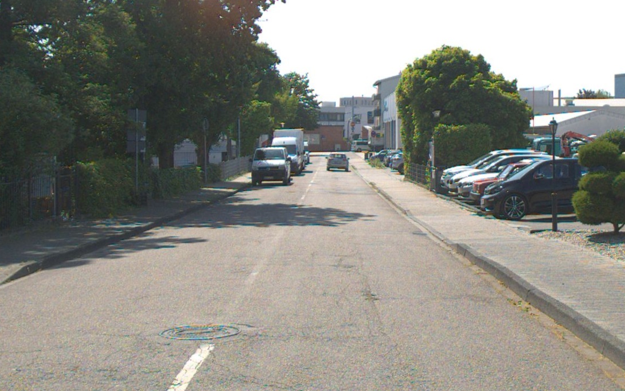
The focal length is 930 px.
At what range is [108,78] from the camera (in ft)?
99.0

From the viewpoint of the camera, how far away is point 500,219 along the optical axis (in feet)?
81.2

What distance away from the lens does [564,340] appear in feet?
26.3

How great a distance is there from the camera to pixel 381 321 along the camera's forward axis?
8.92 m

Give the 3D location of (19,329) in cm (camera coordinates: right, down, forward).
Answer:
(-266, 116, 873)

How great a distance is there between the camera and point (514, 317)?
9.22 m

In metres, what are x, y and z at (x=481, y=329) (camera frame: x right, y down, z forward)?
(1.56, 1.18, 8.50)

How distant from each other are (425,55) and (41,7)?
77.6 ft

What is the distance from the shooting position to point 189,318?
910 centimetres

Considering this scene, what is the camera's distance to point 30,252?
15567 millimetres

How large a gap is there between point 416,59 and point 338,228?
83.4 ft

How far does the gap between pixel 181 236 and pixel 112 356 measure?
41.3ft

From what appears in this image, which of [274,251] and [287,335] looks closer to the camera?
[287,335]

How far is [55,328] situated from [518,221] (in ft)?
54.7

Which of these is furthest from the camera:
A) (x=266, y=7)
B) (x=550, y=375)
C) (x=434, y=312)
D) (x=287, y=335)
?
(x=266, y=7)

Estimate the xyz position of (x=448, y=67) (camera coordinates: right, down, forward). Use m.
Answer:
(6.28, -5.64, 42.33)

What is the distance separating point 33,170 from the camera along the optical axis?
2048cm

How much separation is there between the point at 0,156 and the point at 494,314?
14231mm

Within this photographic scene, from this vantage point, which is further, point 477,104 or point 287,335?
point 477,104

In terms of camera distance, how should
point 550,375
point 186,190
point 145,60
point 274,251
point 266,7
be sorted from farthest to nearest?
1. point 186,190
2. point 266,7
3. point 145,60
4. point 274,251
5. point 550,375

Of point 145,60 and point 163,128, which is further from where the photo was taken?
point 163,128

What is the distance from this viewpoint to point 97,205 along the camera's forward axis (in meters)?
26.0

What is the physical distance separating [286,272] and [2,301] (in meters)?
3.81
